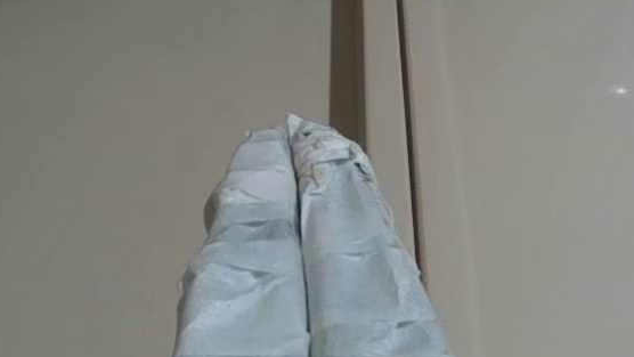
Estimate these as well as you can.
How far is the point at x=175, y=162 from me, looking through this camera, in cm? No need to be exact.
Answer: 26 centimetres
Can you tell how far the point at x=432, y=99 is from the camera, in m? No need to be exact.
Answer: 0.26 metres
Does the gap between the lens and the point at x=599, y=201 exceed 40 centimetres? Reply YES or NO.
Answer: NO
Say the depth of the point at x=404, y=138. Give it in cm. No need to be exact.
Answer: 25 centimetres
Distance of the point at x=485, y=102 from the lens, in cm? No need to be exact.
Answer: 30 centimetres
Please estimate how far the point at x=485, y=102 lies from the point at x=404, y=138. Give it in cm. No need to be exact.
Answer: 7 centimetres
